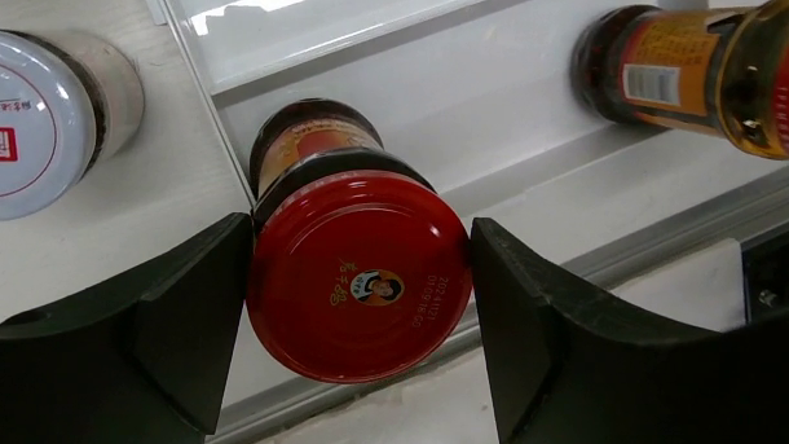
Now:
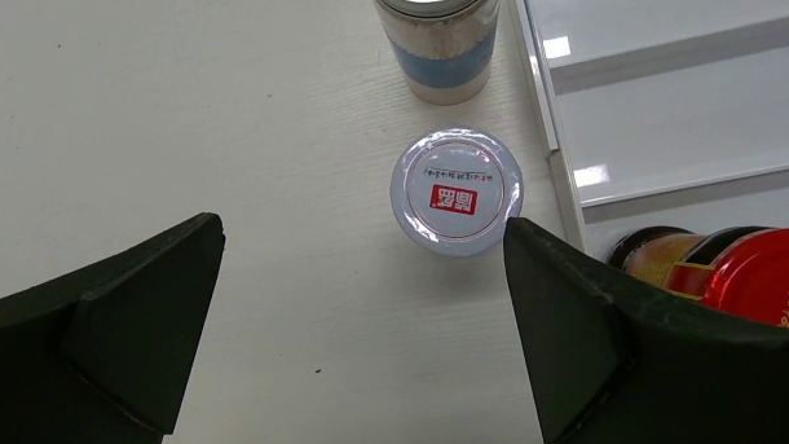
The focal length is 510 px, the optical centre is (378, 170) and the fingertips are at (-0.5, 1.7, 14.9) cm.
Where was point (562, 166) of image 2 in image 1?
[177, 46]
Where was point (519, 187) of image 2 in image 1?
[75, 109]
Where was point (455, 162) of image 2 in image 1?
out of view
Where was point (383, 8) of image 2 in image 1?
out of view
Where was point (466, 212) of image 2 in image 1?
[5, 159]
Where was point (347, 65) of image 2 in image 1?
out of view
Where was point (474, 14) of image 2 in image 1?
out of view
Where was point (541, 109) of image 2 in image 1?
out of view
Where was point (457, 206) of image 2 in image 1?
out of view
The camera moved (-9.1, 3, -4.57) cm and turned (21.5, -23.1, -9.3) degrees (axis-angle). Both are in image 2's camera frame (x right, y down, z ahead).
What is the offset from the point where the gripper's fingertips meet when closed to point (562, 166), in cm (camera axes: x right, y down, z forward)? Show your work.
Match in image 1: (177, 46)
Lens distortion: small
Corrected for the turn = (177, 46) rotated by (-21.5, 23.1, 9.3) degrees = (401, 232)
Shift in x = 401 − 562 = -161 px
Pixels from centre = 401 − 378 = 23 px
Depth = (focal length × move right − pixels from centre × move ahead) / shift = (510 × (-9.1) − 23 × (-4.57)) / (-161) = (-4641 − (-105.11)) / (-161) = -4535.89 / (-161) = 28.2 cm
Right of the camera = (x − centre x) × depth / focal length = (562 − 378) × 28.2 / 510 = 10.2 cm
Down from the camera = (y − centre y) × depth / focal length = (166 − 170) × 28.2 / 510 = -0.2 cm
Offset = (right, down, depth) − fingertips = (10.2, -0.2, 28.2) − (-0.5, 1.7, 14.9) = (10.7, -1.9, 13.3) cm
Between the fingers? no
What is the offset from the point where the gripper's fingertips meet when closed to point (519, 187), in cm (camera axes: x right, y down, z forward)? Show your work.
Match in image 1: (75, 109)
Lens distortion: small
Corrected for the turn = (75, 109) rotated by (-21.5, 23.1, 9.3) degrees = (306, 273)
Shift in x = 306 − 519 = -213 px
Pixels from centre = 306 − 378 = -72 px
Depth = (focal length × move right − pixels from centre × move ahead) / shift = (510 × (-9.1) − (-72) × (-4.57)) / (-213) = (-4641 − 329.04) / (-213) = -4970.04 / (-213) = 23.3 cm
Right of the camera = (x − centre x) × depth / focal length = (519 − 378) × 23.3 / 510 = 6.4 cm
Down from the camera = (y − centre y) × depth / focal length = (187 − 170) × 23.3 / 510 = 0.8 cm
Offset = (right, down, depth) − fingertips = (6.4, 0.8, 23.3) − (-0.5, 1.7, 14.9) = (6.9, -0.9, 8.4) cm
Between the fingers? no
